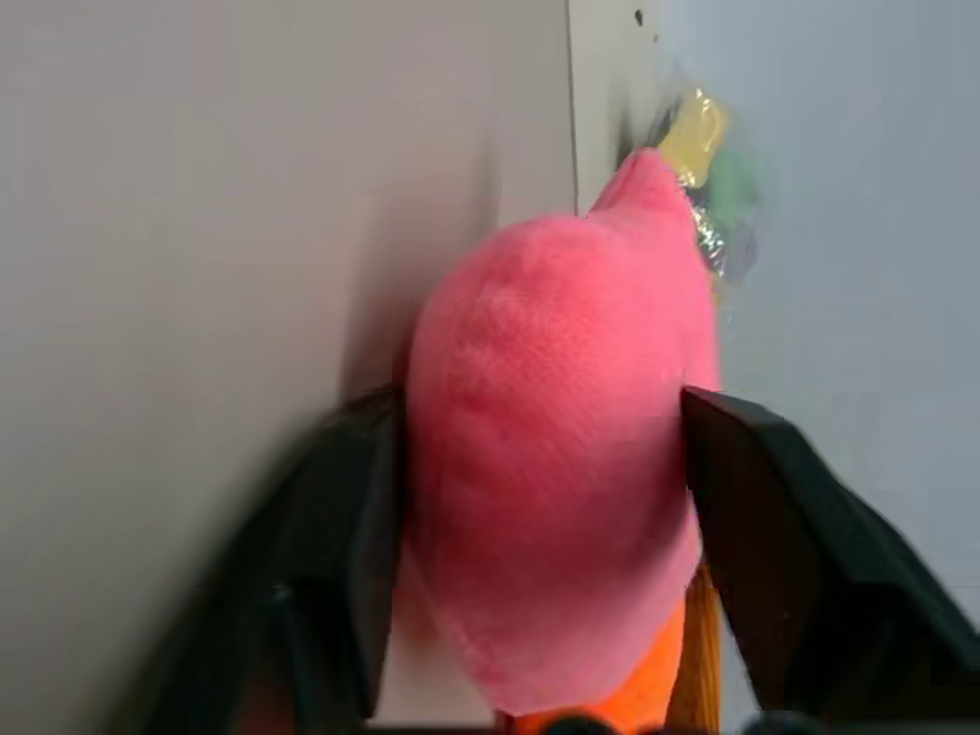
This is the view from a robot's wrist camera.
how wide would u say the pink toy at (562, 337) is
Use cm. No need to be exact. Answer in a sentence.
From the image, the width of the pink toy at (562, 337) is estimated at 4 cm.

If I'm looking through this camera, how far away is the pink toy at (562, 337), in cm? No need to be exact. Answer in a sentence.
Seen from the camera, the pink toy at (562, 337) lies at a depth of 8 cm.

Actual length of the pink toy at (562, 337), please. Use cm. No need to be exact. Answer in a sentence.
The length of the pink toy at (562, 337) is about 8 cm.

